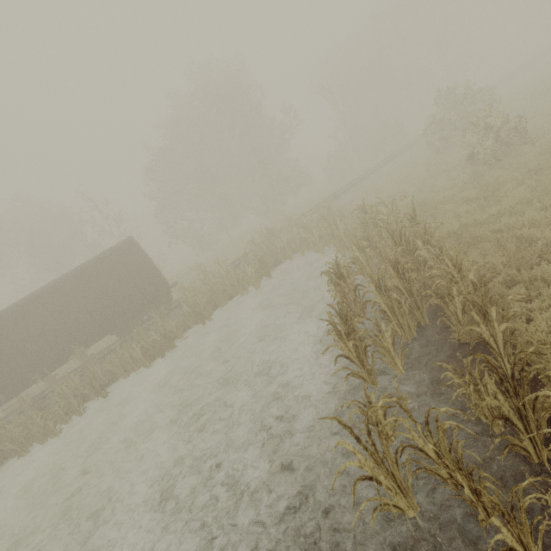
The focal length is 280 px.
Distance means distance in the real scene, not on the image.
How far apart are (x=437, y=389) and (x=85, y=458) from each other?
11.3m

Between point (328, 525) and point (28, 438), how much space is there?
13.8 metres

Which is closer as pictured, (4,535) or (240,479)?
(240,479)

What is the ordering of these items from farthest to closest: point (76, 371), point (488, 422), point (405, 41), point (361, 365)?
1. point (405, 41)
2. point (76, 371)
3. point (361, 365)
4. point (488, 422)

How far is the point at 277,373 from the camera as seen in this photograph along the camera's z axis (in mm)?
7656

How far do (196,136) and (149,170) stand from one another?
5.83 meters

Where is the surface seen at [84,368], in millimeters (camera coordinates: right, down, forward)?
(-9431, 4577, 13625)

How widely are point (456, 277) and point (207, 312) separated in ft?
37.9

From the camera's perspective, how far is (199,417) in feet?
25.9

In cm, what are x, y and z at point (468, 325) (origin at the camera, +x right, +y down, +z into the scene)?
(340, 87, 484)

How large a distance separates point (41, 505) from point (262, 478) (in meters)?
8.34

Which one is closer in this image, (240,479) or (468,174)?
(240,479)

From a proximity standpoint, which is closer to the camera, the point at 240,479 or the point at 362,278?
the point at 240,479

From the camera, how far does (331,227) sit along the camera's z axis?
11.6m

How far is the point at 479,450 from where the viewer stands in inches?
146

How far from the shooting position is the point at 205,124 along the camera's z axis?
26.2 meters

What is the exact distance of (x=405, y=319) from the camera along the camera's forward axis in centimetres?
561

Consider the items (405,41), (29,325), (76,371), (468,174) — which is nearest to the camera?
(468,174)

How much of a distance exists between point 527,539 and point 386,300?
3742mm

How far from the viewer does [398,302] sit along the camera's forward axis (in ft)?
18.9

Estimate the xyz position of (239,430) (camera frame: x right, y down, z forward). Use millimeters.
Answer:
(-851, 3699, 6559)

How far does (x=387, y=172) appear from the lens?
20422 millimetres
